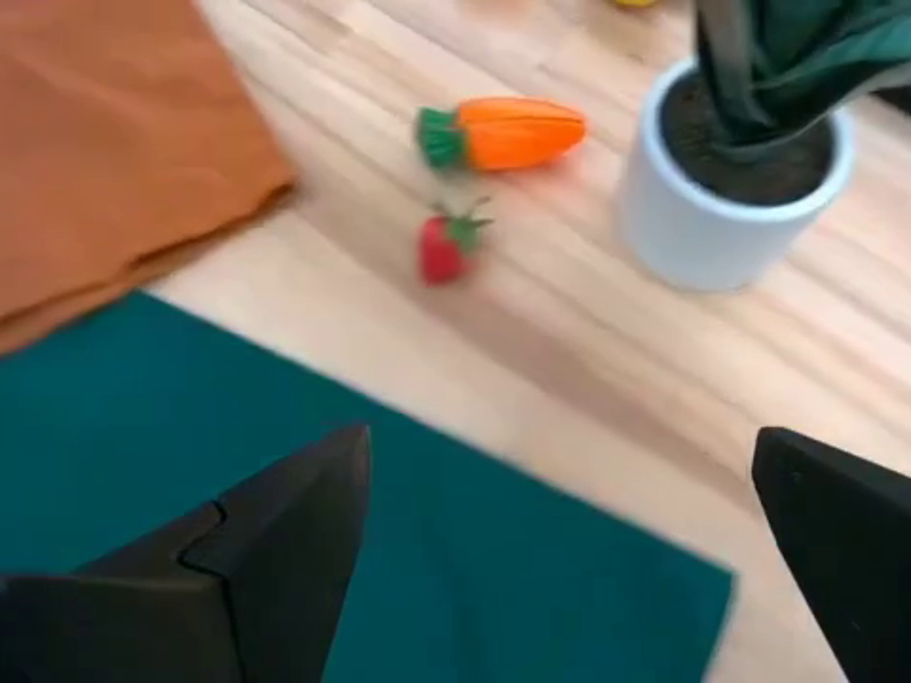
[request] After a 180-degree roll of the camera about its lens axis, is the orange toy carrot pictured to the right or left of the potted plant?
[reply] right
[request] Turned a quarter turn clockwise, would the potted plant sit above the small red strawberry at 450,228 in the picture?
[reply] no
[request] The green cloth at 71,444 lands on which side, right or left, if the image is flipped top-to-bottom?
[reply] left
